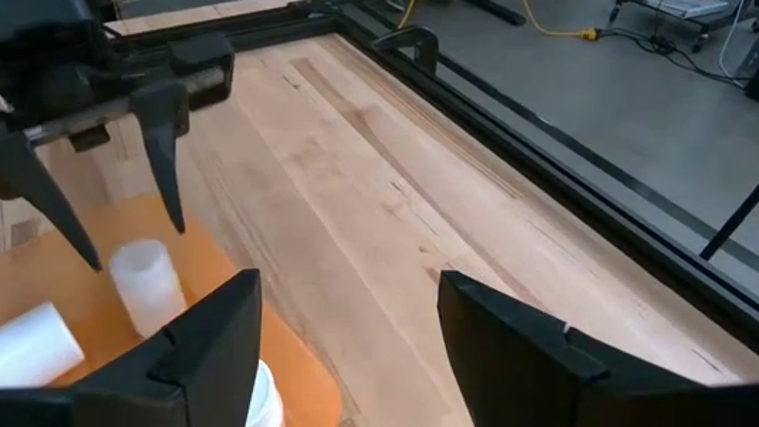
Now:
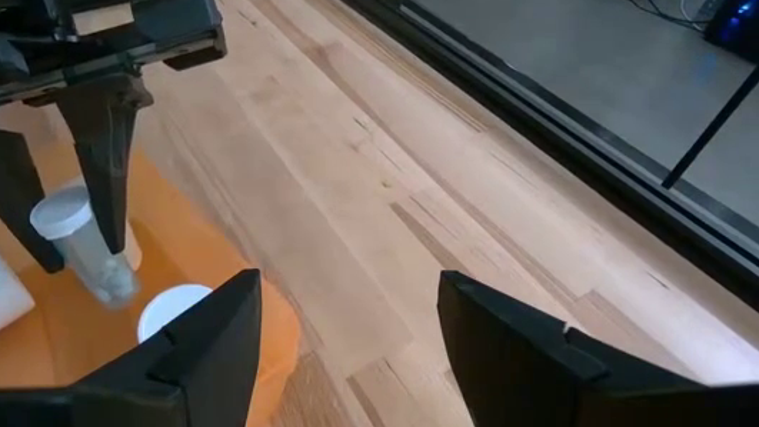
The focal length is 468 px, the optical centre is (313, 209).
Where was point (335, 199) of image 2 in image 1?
[372, 262]
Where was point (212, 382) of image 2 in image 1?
on the gripper
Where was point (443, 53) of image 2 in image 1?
[479, 119]
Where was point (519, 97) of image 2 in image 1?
[555, 165]
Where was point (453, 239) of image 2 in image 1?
hidden
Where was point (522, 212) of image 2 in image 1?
[560, 282]
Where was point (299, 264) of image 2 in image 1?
[336, 328]
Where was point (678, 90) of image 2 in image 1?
[720, 147]
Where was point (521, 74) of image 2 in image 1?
[554, 128]
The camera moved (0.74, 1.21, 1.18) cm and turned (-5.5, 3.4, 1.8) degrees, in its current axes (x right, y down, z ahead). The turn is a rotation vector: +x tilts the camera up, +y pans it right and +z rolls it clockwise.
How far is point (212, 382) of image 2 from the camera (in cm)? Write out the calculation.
In image 1: it moves with the camera, so can't triangulate
Depth by eye ≈ 7.0 cm
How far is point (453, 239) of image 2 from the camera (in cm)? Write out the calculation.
In image 1: hidden, so can't triangulate
Depth by eye ≈ 29.9 cm
